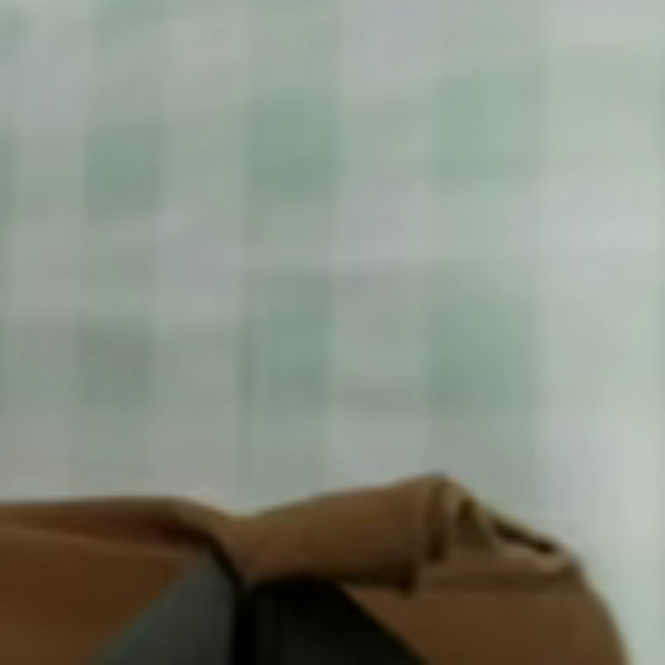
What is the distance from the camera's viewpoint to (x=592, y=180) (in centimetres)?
39.1

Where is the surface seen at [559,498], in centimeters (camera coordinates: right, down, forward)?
(7.9, 5.8, 38.1)

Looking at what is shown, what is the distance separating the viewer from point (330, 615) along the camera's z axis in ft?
0.51

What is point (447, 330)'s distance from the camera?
0.40 m

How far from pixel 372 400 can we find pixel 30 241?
0.18 metres

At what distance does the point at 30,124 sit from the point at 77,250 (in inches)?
2.69

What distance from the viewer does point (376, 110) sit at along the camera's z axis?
425mm

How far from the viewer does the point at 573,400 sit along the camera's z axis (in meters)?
0.38

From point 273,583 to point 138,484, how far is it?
28.5 centimetres

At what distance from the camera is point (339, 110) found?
431mm

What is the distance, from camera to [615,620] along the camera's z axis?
1.210ft

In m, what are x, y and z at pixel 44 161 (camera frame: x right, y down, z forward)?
(-0.131, -0.078, 0.483)

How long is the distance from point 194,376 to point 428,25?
16.7 cm

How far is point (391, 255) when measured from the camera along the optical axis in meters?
0.42

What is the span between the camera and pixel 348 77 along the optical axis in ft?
1.42

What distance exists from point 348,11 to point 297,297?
116 millimetres

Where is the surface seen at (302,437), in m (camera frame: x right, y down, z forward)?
(-0.012, 0.041, 0.421)
